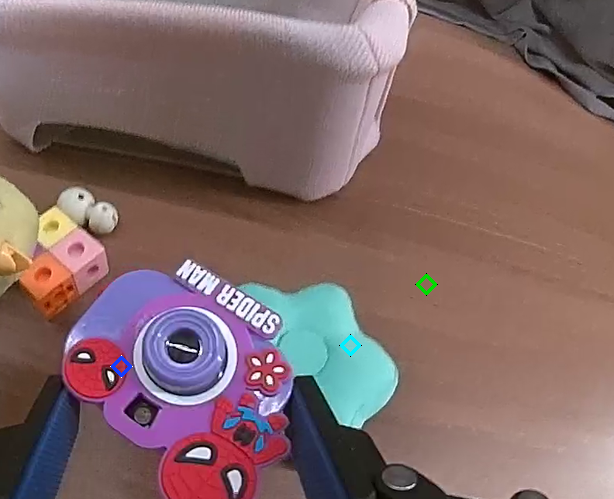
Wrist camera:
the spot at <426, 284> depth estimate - 0.250 metres
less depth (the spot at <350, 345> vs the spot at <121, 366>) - the spot at <121, 366>
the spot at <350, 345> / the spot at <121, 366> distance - 0.107 metres
